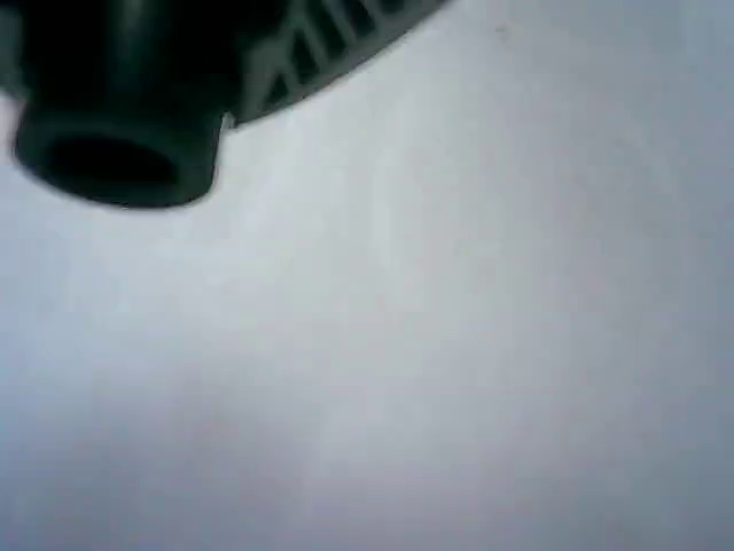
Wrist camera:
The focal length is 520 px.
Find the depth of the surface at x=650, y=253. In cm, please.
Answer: 17.6
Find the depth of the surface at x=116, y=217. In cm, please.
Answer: 18.2
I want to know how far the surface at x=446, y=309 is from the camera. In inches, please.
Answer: 7.6
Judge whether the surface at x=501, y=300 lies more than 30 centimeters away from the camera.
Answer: no
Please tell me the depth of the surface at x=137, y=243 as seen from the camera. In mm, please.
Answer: 187
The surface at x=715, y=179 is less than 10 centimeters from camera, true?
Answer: no
